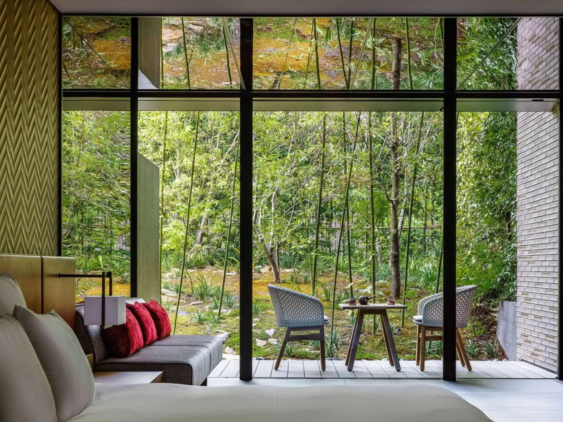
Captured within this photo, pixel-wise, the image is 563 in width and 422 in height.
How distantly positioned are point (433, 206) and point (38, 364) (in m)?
4.52

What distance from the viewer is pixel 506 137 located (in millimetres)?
5517

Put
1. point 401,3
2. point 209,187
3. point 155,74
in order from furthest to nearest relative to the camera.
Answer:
point 209,187 > point 155,74 > point 401,3

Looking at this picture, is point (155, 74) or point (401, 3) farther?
point (155, 74)

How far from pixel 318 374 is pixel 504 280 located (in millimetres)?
2220

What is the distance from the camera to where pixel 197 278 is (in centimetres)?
600

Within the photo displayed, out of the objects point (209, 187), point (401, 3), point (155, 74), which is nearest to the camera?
point (401, 3)

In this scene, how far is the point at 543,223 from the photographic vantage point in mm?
5188

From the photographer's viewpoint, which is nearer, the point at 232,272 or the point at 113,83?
the point at 113,83

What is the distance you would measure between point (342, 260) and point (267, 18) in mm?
2762

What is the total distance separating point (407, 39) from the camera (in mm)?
4666

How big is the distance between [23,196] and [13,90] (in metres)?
0.64

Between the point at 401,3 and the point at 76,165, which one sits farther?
the point at 76,165

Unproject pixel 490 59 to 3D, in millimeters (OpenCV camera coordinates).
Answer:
(2023, -1467, 4981)

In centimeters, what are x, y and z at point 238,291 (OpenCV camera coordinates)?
(-51, 95, 614)

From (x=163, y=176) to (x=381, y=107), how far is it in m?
2.52

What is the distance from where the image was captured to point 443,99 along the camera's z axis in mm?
5064

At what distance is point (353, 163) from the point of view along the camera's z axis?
567 centimetres

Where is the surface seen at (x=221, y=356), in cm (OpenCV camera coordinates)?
(-56, 137, 489)

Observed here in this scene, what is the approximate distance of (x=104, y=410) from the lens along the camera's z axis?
2.00 m

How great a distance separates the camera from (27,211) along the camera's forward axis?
10.9ft

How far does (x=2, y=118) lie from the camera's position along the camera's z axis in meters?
2.97

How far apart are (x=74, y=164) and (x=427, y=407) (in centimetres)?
440
